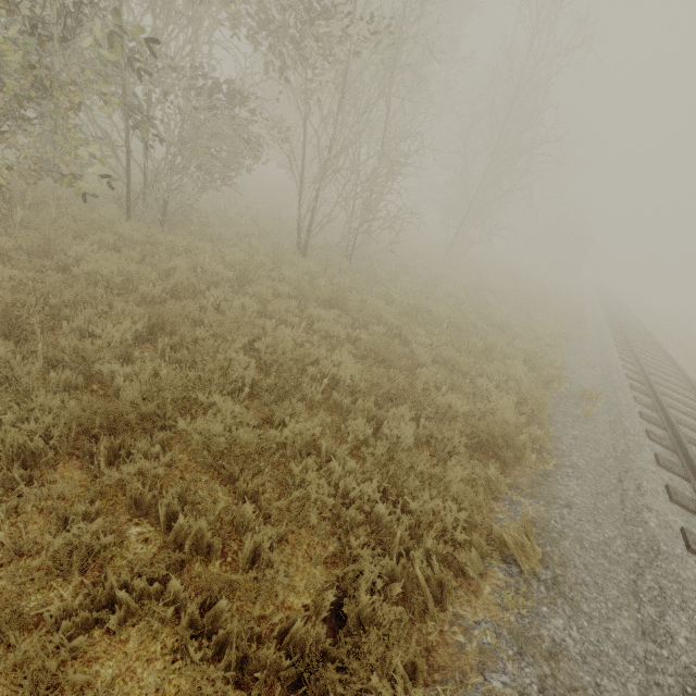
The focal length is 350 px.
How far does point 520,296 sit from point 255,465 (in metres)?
17.1

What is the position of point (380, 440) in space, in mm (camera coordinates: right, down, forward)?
(430, 1246, 4664)

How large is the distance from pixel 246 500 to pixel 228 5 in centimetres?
883

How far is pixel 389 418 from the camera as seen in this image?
509 centimetres

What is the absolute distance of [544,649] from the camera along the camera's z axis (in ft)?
8.80

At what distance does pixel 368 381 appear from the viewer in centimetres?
514

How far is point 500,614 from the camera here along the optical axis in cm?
292

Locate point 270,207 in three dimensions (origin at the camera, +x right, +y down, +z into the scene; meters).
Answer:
(-3.38, -6.13, 15.15)

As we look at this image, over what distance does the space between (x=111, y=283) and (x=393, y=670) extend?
20.2 feet

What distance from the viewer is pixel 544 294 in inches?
790

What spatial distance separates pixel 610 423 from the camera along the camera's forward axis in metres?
6.80

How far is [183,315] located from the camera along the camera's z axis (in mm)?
5262

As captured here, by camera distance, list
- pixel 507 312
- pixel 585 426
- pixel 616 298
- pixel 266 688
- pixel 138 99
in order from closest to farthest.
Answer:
pixel 266 688, pixel 585 426, pixel 138 99, pixel 507 312, pixel 616 298

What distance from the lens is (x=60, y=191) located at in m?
8.86

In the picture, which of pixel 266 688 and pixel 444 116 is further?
pixel 444 116

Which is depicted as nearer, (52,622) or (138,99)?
(52,622)

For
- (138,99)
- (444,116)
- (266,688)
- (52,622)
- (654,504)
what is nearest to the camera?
(52,622)

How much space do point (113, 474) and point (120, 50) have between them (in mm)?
5639

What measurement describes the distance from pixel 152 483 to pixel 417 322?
732 centimetres

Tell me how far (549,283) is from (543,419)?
24841 millimetres

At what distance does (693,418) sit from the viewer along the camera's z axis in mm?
8266

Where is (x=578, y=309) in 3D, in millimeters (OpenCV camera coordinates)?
(11205, -1881, 16953)

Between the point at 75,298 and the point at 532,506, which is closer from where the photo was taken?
the point at 532,506
